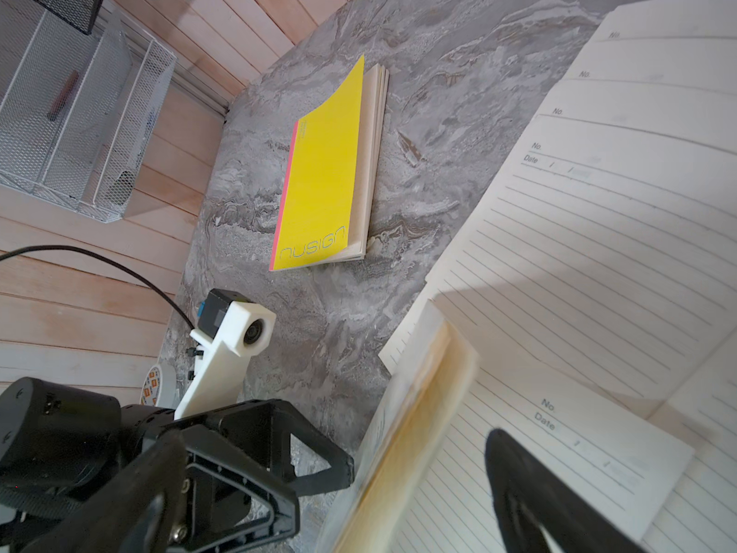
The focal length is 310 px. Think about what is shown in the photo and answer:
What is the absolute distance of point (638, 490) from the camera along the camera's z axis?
162 millimetres

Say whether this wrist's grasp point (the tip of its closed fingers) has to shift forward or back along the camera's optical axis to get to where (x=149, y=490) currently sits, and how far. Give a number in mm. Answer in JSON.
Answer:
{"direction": "back", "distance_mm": 23}

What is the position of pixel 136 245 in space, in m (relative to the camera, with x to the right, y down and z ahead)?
(-0.488, -0.061, 0.601)

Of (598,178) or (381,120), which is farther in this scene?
(381,120)

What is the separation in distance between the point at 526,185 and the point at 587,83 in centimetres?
7.3

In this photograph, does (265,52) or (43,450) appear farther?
(265,52)

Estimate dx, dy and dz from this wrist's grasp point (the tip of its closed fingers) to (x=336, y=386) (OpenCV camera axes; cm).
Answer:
(-2.3, 4.8, 20.0)

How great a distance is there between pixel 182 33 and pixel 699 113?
0.81 m

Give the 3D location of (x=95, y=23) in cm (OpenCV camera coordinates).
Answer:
(-47.5, -41.1, 48.5)

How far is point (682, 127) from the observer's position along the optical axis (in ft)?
0.62

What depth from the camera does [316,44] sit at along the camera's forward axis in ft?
1.67

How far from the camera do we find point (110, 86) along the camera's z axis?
0.52 metres

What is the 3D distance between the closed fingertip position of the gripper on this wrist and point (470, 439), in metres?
0.15

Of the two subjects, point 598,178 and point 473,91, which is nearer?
point 598,178

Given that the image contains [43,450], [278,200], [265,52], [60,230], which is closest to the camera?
[43,450]

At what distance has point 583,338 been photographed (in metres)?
0.19

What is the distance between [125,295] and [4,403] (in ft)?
1.62

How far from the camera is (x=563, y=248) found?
0.21 meters

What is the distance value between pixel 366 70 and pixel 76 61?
511mm

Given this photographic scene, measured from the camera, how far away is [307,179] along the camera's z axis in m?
0.39

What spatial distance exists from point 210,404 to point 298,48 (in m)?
0.59

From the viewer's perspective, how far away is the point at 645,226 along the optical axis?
186 millimetres

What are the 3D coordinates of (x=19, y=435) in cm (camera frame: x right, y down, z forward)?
(-19.2, 8.2, 15.2)

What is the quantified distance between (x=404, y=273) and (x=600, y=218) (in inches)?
5.48

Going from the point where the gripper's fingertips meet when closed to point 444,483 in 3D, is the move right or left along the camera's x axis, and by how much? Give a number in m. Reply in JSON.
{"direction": "right", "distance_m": 0.059}

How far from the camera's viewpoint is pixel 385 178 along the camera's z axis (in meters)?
0.33

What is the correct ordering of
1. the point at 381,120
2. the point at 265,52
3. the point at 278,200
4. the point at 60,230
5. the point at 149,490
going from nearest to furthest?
the point at 149,490 → the point at 381,120 → the point at 278,200 → the point at 60,230 → the point at 265,52
